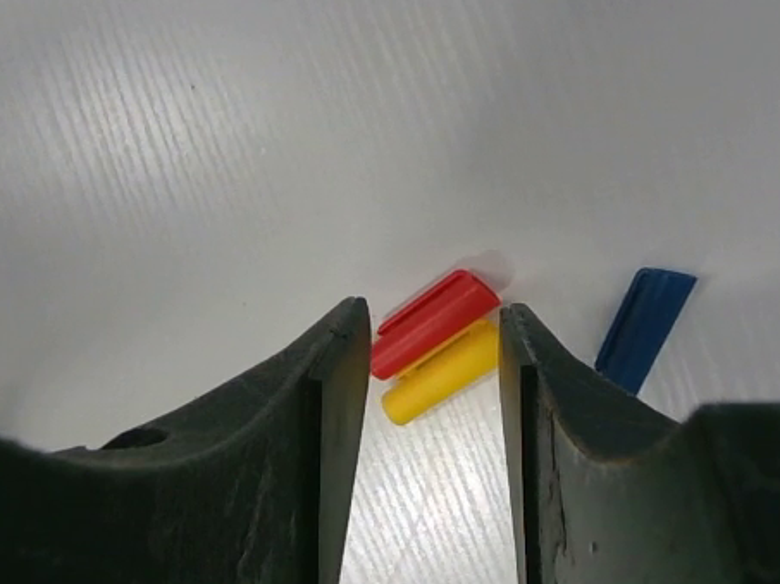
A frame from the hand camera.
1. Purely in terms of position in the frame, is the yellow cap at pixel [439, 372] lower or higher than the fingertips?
lower
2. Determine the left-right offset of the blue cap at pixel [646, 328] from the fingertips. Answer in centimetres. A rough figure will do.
right: 5 cm
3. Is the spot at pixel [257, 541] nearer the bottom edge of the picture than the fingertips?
yes
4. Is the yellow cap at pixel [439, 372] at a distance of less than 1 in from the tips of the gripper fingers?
no
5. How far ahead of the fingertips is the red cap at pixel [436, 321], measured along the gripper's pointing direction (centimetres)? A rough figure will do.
2 cm
